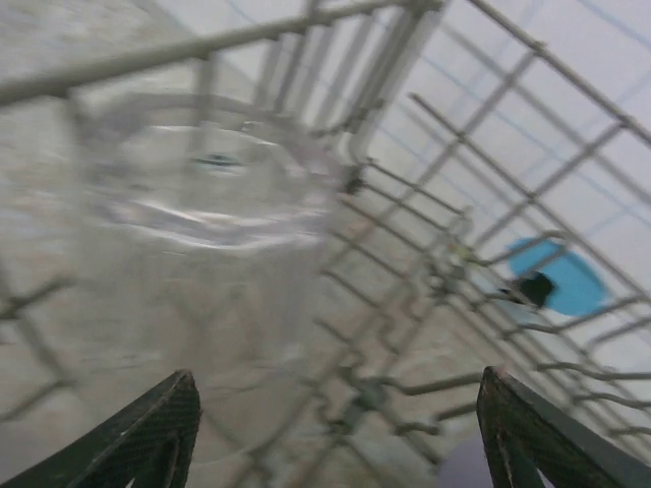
From where the picture was taken, the round blue sticker at (570, 280) is about 33 cm away.
The scene depth at the spot at (63, 170) is 25 cm.
The spot at (53, 162) lies at roughly 25 cm from the camera.
The segment joining the round blue sticker at (570, 280) and the spot at (497, 455) has a length of 30 cm.
Relative to the camera, the spot at (442, 275) sits at a depth of 32 cm.
From the lens, the spot at (497, 455) is about 8 cm away.
